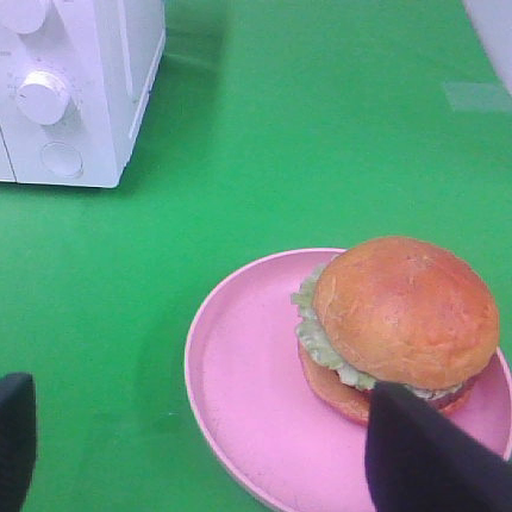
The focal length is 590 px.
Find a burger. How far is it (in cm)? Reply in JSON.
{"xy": [398, 323], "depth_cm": 32.4}
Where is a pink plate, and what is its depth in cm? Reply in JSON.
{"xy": [243, 394], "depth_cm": 39.8}
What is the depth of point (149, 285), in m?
0.467
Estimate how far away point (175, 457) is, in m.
0.373
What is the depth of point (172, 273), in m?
0.476
